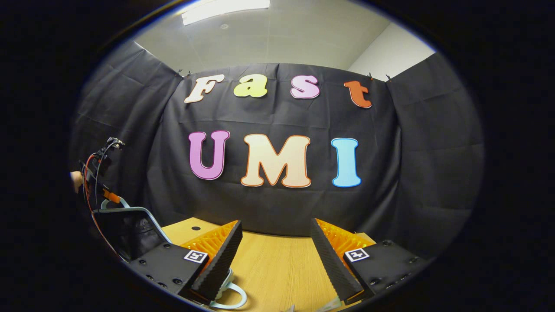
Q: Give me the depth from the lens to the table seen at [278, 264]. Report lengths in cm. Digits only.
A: 40.7
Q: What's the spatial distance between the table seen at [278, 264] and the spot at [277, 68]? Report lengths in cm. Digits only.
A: 131.9
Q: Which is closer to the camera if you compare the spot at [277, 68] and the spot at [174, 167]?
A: spot at [174, 167]
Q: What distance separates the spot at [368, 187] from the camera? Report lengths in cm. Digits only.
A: 68.5
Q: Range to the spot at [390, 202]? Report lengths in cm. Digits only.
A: 67.1
